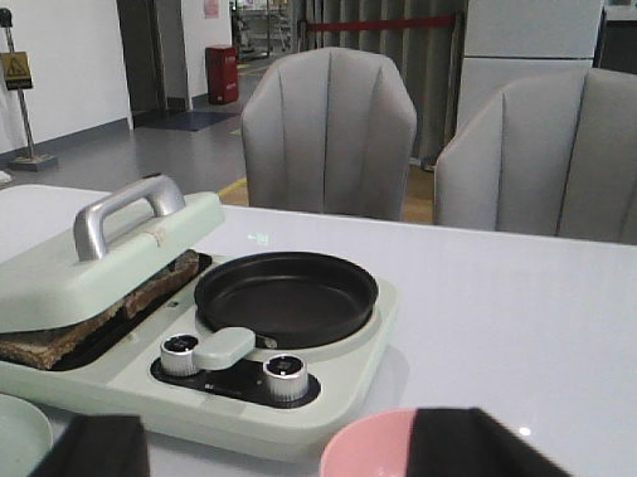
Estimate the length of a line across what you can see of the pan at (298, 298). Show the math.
True size ≈ 15.6 cm
Edge pixels: (195, 300), (374, 300)
Size in pixels = 374 − 195 = 179 px
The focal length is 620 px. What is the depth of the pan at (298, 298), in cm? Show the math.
Depth = focal length × true size ÷ size in pixels = 620 × 15.6 ÷ 179 = 54.0 cm
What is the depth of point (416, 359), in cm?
58.6
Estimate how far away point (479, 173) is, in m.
1.255
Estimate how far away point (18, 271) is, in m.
0.517
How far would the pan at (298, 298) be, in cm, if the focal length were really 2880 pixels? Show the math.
Depth = focal length × true size ÷ size in pixels = 2880 × 15.6 ÷ 179 = 251.0 cm
